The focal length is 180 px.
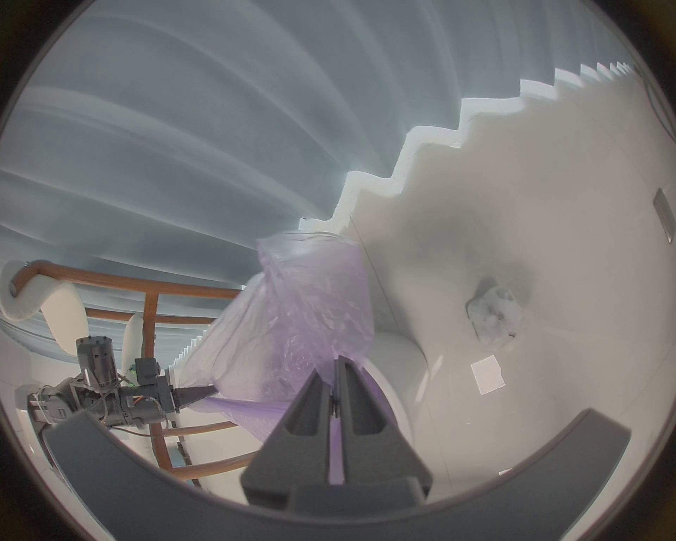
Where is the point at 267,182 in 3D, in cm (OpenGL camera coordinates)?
(-15.2, 19.1, -35.5)

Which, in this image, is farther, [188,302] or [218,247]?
[188,302]

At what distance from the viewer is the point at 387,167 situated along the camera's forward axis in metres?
0.407

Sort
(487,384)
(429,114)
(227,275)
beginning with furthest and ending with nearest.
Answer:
(227,275), (429,114), (487,384)

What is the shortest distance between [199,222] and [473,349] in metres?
0.619

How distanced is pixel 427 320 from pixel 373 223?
0.833 ft

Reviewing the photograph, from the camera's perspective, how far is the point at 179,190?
0.276 m

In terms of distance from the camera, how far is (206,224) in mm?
351

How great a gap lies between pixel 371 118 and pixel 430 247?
297 millimetres

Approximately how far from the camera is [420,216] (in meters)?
0.372

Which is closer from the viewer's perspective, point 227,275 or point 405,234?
point 405,234

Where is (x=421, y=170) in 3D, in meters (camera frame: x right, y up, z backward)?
(0.207, 0.245, -0.386)

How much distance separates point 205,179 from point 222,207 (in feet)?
0.255

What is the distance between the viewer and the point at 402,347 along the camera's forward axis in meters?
0.299

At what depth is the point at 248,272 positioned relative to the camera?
0.532m

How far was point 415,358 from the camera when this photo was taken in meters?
0.292

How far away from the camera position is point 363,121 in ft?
1.006

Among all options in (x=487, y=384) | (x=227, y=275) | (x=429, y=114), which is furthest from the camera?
(x=227, y=275)

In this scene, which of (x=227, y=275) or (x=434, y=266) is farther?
(x=227, y=275)

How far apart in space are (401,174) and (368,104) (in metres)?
0.190

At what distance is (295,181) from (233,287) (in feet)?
1.402

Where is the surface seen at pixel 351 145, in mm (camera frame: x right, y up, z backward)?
(31, 276, -352)

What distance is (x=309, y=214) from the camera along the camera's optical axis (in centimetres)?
48.3
